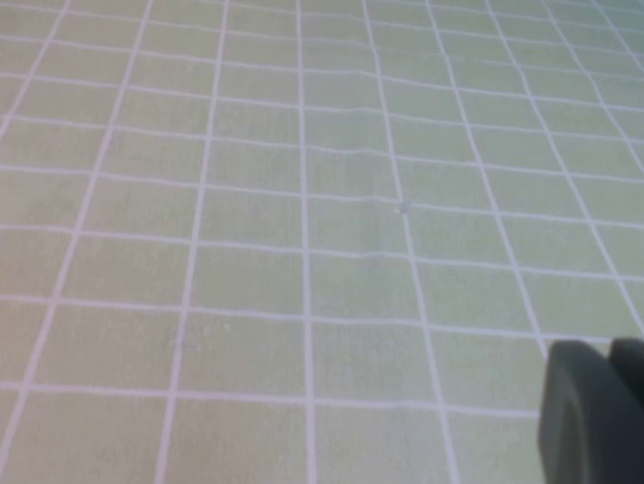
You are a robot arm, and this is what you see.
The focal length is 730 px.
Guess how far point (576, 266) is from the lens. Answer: Estimated at 39.8 cm.
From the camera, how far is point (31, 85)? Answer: Maybe 45.7 cm.
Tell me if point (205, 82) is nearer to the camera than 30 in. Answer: yes
